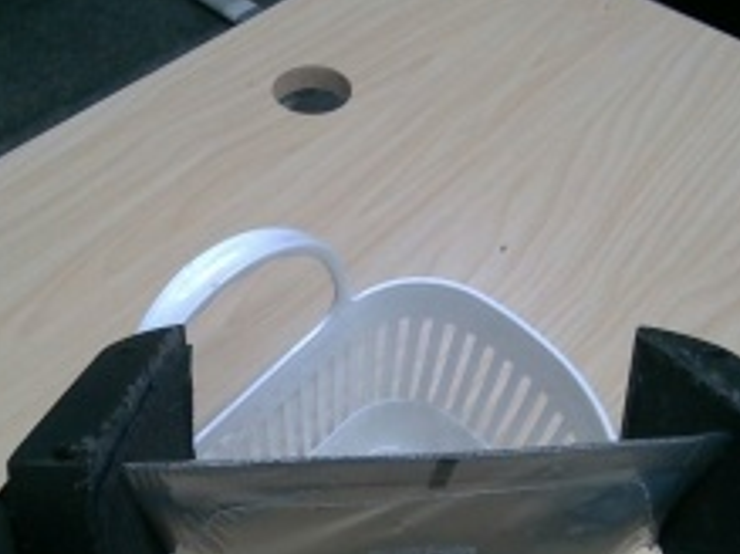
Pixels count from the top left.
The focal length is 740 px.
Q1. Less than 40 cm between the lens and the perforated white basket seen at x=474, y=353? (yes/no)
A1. yes

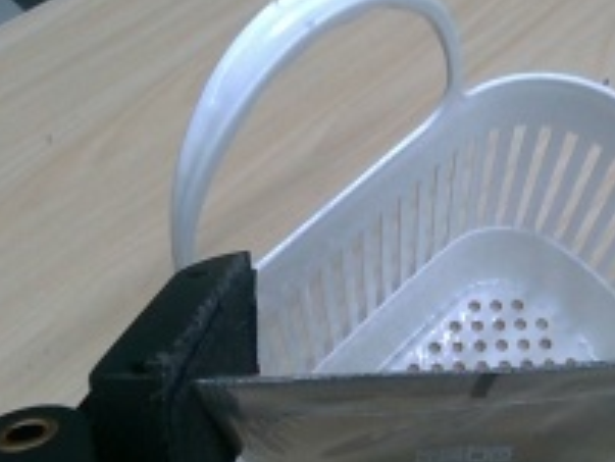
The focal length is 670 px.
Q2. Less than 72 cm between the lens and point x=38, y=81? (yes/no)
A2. yes

